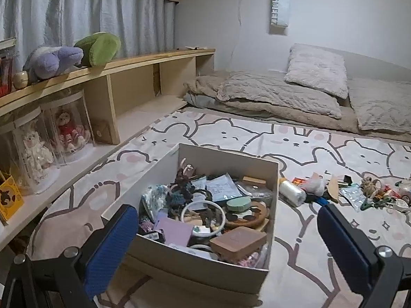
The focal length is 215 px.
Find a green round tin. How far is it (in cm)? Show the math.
Pixel: (238, 204)
Edges: (227, 208), (251, 201)
Apparent size = √((251 − 227)² + (208 − 201)²) = 25 px
Actual size ≈ 4.8 cm
Distance from the camera = focal length × actual size / apparent size = 215 × 4.8 / 25 = 41.3 cm
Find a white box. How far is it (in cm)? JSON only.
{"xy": [192, 265], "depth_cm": 25.3}
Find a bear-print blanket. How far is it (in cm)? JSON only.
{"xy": [297, 306], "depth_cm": 26.6}
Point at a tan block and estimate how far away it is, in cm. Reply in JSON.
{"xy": [238, 243], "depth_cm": 29.4}
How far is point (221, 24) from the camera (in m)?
1.346
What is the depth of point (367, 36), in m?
1.085
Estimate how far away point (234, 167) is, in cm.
52.6
